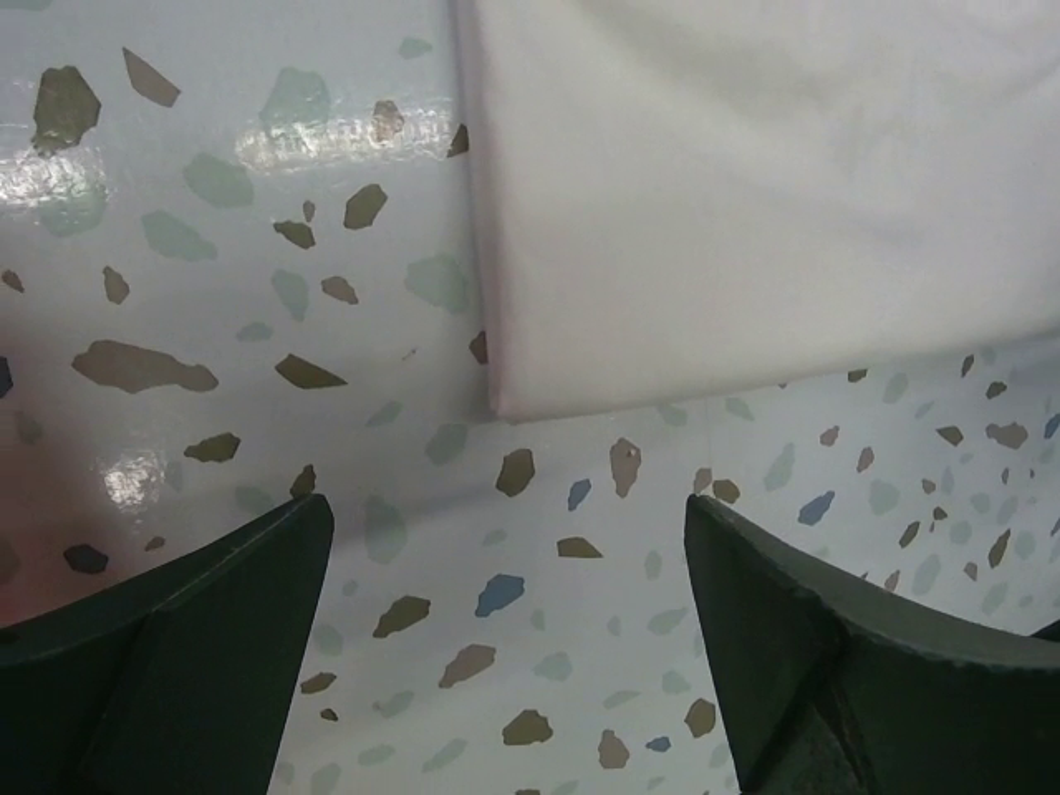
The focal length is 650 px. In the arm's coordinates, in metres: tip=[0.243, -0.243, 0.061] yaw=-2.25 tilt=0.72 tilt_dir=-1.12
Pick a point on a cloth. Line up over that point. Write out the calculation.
Cloth: at (737, 194)
Where the gripper would land: (450, 450)
Gap right in the picture ≈ 0.096 m
Gap up in the picture ≈ 0.078 m
Picture right, in the arm's axes = (cos(yaw), sin(yaw)) = (cos(-2.25), sin(-2.25)) = (-0.628, -0.778)
Picture up, in the arm's axes = (-sin(yaw), cos(yaw)) = (0.778, -0.628)
Move = gap right * picture right + gap up * picture up = 0.096 * (-0.628, -0.778) + 0.078 * (0.778, -0.628) = (0.000, -0.124) m
New position = tip + move = (0.243, -0.243) + (0.000, -0.124) = (0.243, -0.367) m
Length of the move = sqrt(0.000^2 + (-0.124)^2) = 0.124 m
Lined up before the move (within 0.02 m)? 0.124 >= 0.02, so no
